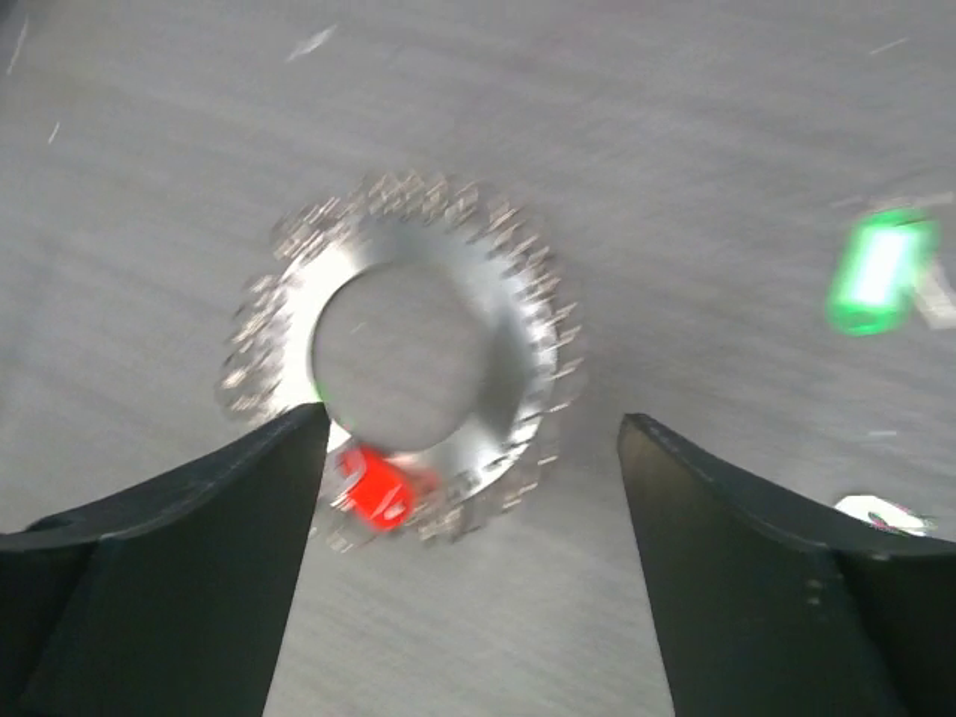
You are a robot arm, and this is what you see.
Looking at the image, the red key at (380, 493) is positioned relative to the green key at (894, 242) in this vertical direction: down.
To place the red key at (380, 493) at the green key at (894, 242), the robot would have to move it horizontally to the right in the image.
